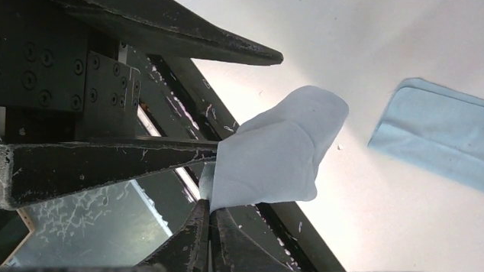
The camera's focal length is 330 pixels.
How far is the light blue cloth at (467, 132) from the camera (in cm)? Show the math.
Physical span ~ 6.8 cm
Edges: (450, 178), (481, 99)
Apparent span = sqrt((481 - 450)**2 + (178 - 99)**2) = 85 px
Distance = focal length * physical span / apparent span = 330 * 6.8 / 85 = 26.4 cm
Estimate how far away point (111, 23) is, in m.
0.129
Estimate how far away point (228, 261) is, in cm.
7.9
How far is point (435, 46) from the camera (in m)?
0.267
